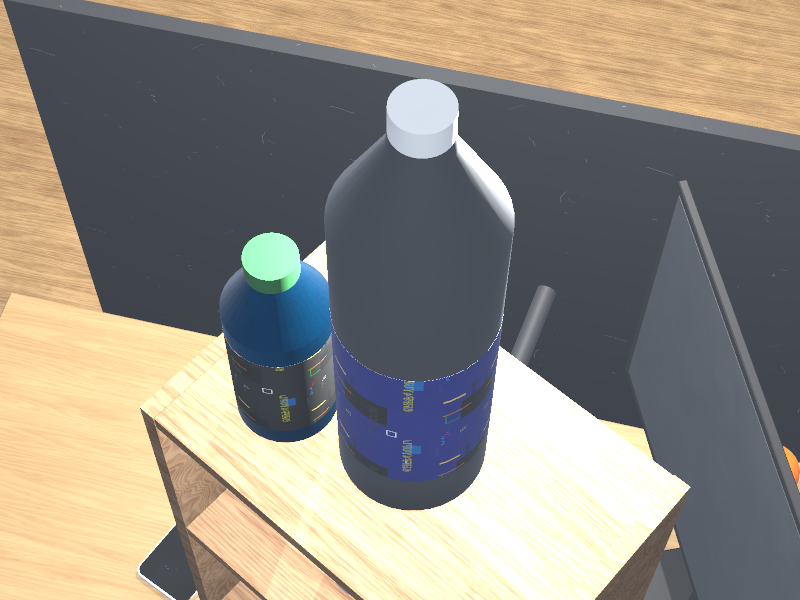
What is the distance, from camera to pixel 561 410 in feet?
2.864

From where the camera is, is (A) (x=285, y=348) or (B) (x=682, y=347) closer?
(A) (x=285, y=348)

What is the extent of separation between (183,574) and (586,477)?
2.521 ft

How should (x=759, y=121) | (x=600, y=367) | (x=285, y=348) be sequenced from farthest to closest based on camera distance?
(x=759, y=121)
(x=600, y=367)
(x=285, y=348)

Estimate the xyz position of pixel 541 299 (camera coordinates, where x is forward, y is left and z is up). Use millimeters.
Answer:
(1624, -160, 1)

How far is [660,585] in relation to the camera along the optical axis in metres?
1.509

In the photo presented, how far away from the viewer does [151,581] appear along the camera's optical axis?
1510mm

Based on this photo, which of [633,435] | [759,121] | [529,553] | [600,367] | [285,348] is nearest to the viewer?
[285,348]

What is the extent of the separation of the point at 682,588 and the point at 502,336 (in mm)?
479

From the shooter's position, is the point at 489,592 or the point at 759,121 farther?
the point at 759,121

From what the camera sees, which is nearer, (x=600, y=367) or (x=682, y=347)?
(x=682, y=347)

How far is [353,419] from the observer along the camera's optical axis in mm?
772

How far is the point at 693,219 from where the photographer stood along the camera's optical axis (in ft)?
3.939

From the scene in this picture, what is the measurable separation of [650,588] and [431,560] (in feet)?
2.443

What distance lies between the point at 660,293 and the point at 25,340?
0.763 m

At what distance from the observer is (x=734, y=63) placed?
9.475 ft

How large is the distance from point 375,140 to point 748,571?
653 millimetres

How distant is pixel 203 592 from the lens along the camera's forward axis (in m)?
1.118

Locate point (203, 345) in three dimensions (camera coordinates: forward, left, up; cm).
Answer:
(167.3, 22.8, -5.3)

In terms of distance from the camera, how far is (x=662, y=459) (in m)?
1.403

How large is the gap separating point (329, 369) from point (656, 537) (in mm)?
223

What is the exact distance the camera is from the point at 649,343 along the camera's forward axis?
138.7 cm

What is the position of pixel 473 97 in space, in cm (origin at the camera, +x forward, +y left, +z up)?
(149.7, -7.6, 21.1)
